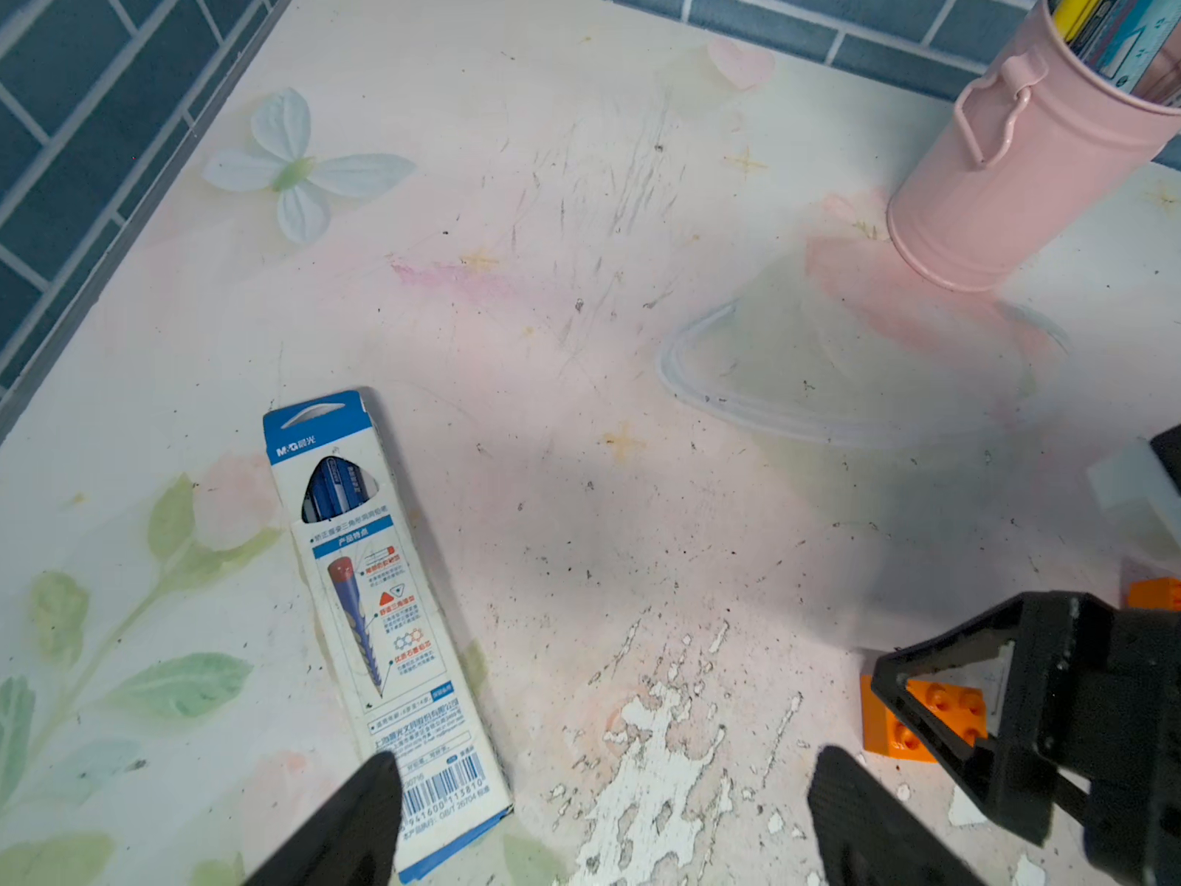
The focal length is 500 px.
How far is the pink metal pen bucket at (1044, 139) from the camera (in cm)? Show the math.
Actual size ≈ 8.7 cm
Opposite edges: (957, 99), (1087, 207)
Size in pixels = sqrt((1087 - 957)^2 + (207 - 99)^2) = 169 px
Distance = focal length * actual size / size in pixels = 500 * 8.7 / 169 = 25.7 cm
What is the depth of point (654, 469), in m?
0.269
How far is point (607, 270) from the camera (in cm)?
30.9
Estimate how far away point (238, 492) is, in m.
0.246
